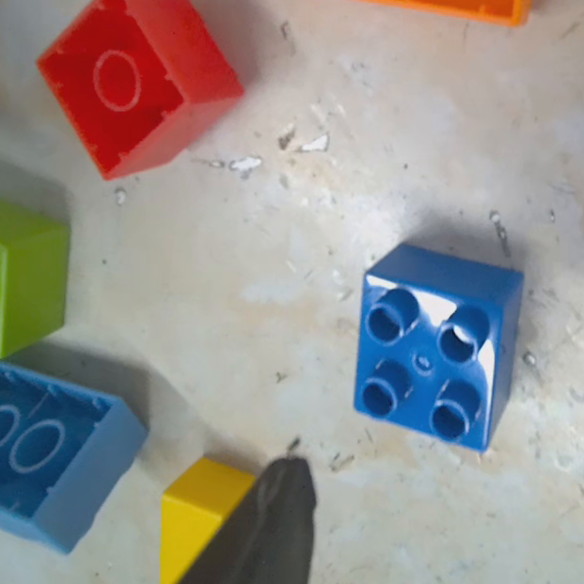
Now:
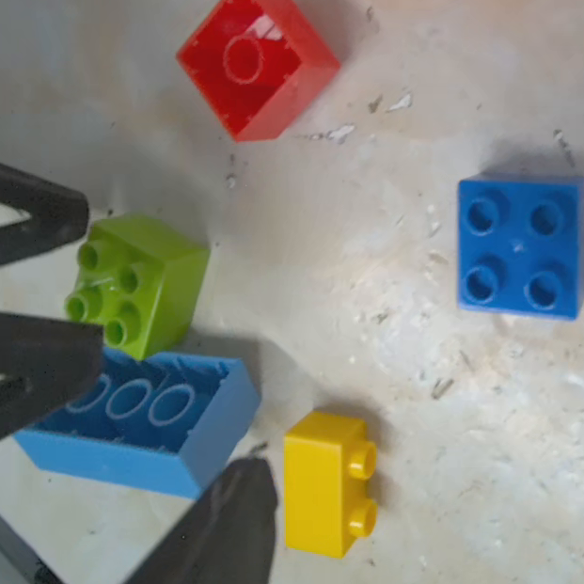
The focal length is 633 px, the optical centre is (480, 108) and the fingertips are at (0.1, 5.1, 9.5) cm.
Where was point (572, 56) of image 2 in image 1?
[521, 127]
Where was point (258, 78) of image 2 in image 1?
[135, 105]
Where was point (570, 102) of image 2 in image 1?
[513, 181]
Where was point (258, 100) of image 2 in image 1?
[132, 135]
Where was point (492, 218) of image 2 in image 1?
[398, 326]
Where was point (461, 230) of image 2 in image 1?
[363, 328]
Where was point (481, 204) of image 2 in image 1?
[385, 310]
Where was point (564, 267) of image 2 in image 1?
[477, 392]
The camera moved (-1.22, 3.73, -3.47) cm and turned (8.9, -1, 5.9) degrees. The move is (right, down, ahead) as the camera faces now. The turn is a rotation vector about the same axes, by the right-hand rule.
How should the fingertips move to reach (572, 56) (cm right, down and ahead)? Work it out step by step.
Match in image 1: (521, 127)
Lens distortion: small
Without the rotation = (521, 127) rotated by (-8.9, 1, -5.9) degrees = (540, 222)
Disparity in y = 222 - 56 = 166 px
Pixels from centre = 222 - 108 = 114 px
Depth = (focal length * move down - pixels from centre * move ahead) / disparity = (633 * 3.73 - 114 * (-3.47)) / 166 = (2361.09 - (-395.58)) / 166 = 2756.67 / 166 = 16.6 cm
Right of the camera = (x - centre x) * depth / focal length = (572 - 480) * 16.6 / 633 = 2.4 cm
Down from the camera = (y - centre y) * depth / focal length = (56 - 108) * 16.6 / 633 = -1.4 cm
From the fingertips = (right, down, depth) - fingertips = (2.4, -1.4, 16.6) - (0.1, 5.1, 9.5) = (2.3, -6.5, 7.1) cm
Between the fingers? no
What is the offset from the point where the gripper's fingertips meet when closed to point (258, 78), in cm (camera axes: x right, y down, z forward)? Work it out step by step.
Match in image 1: (135, 105)
Lens distortion: small
Without the rotation = (135, 105) rotated by (-8.9, 1, -5.9) degrees = (151, 239)
Disparity in y = 239 - 78 = 161 px
Pixels from centre = 239 - 108 = 131 px
Depth = (focal length * move down - pixels from centre * move ahead) / disparity = (633 * 3.73 - 131 * (-3.47)) / 161 = (2361.09 - (-454.57)) / 161 = 2815.66 / 161 = 17.5 cm
Right of the camera = (x - centre x) * depth / focal length = (258 - 480) * 17.5 / 633 = -6.1 cm
Down from the camera = (y - centre y) * depth / focal length = (78 - 108) * 17.5 / 633 = -0.8 cm
From the fingertips = (right, down, depth) - fingertips = (-6.1, -0.8, 17.5) - (0.1, 5.1, 9.5) = (-6.2, -5.9, 8.0) cm
Between the fingers? no
